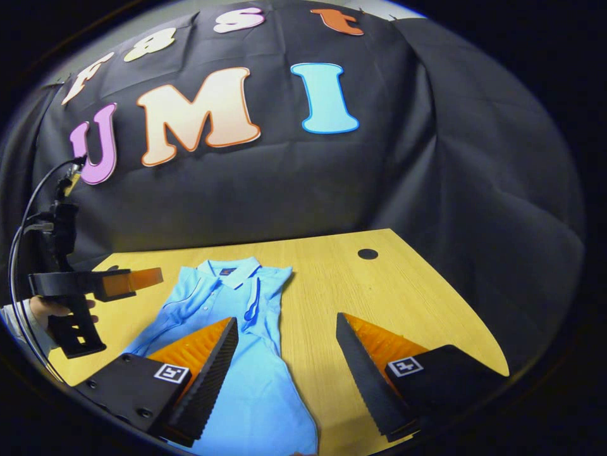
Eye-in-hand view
What's the camera depth reading for the table at pixel (385, 297)? Roughly is fine. around 36 centimetres
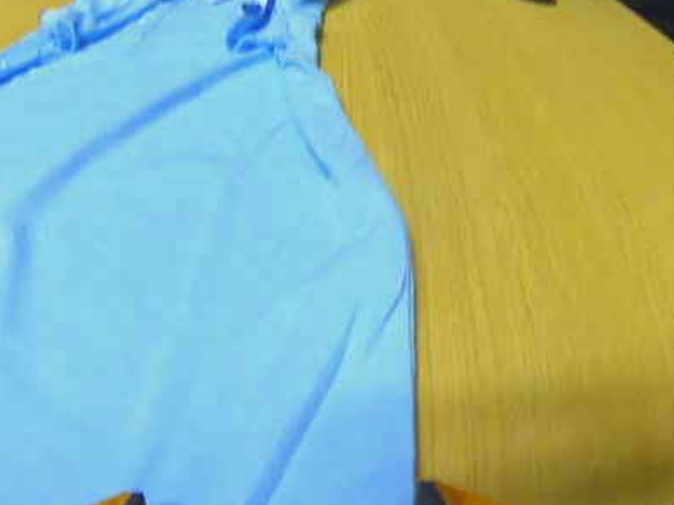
What's the camera depth reading for the table at pixel (652, 221)? Roughly is fine. around 25 centimetres
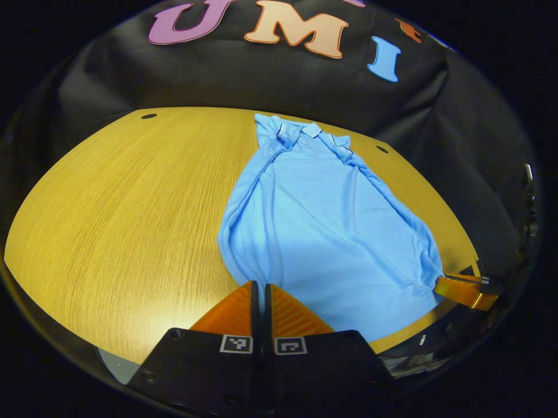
What's the camera depth reading for pixel (107, 214)? Roughly is fine. around 16 centimetres
